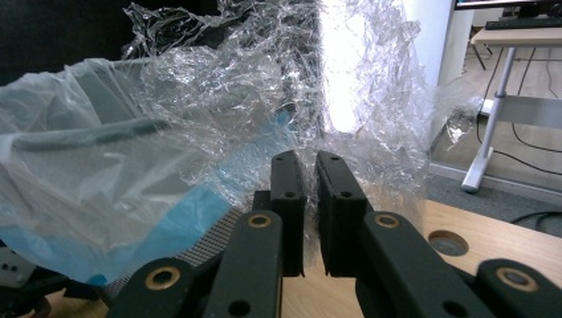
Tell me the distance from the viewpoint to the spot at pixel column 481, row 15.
approx. 208.5 cm
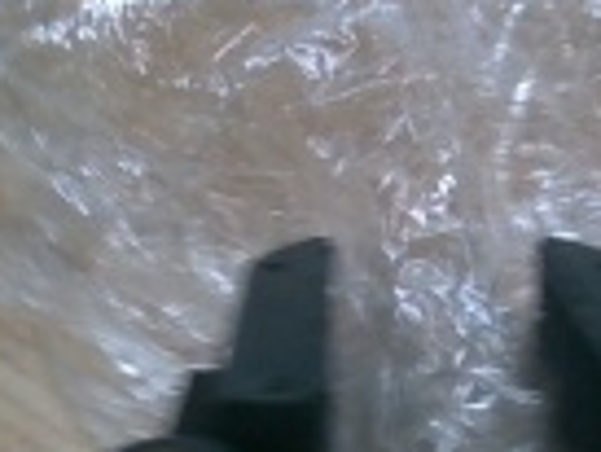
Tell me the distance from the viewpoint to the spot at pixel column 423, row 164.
approx. 10.6 cm
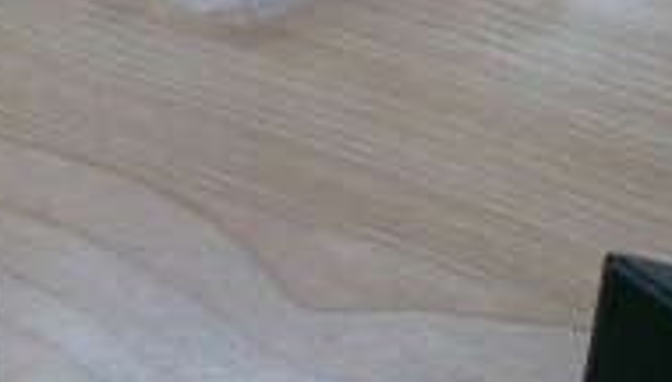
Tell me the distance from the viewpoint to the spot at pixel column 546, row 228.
approx. 14.2 cm
